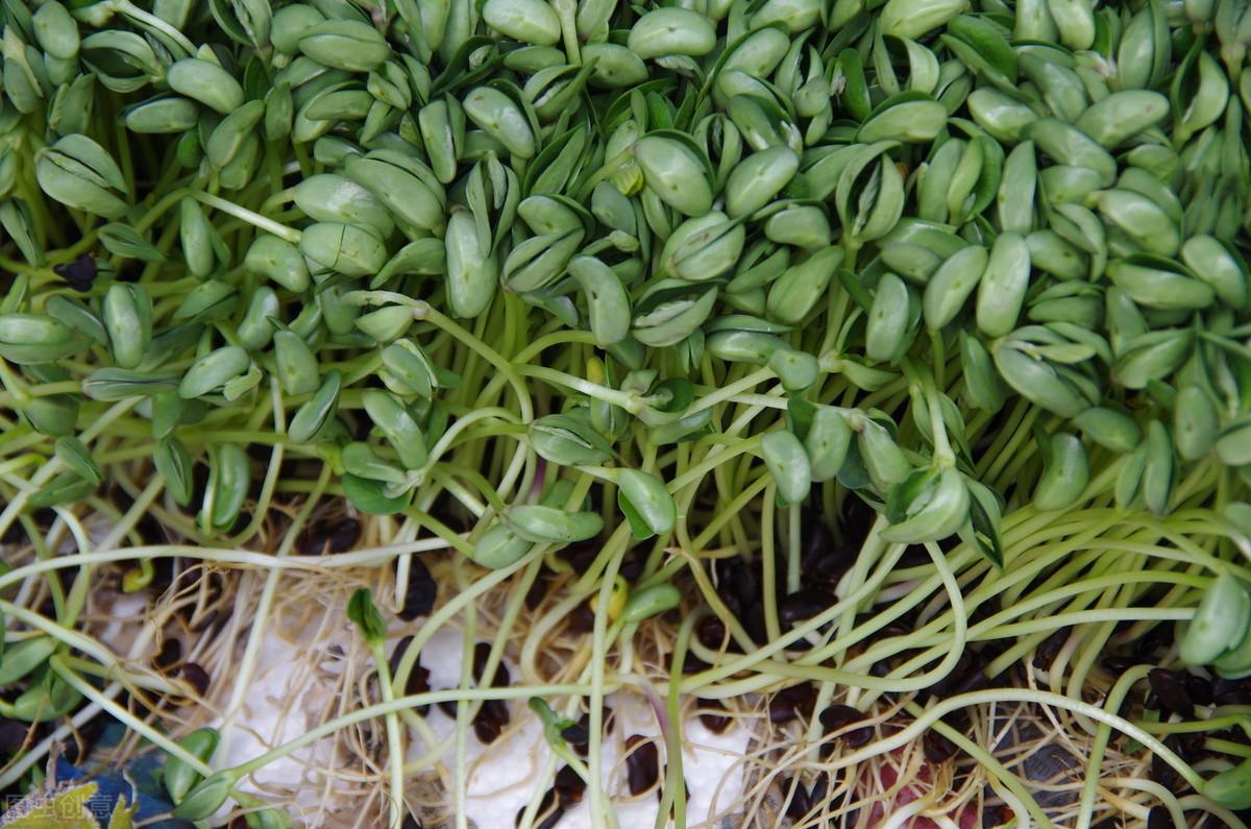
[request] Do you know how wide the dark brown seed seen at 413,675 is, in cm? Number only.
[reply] 0.6
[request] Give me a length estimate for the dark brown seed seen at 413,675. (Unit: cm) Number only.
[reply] 1.2
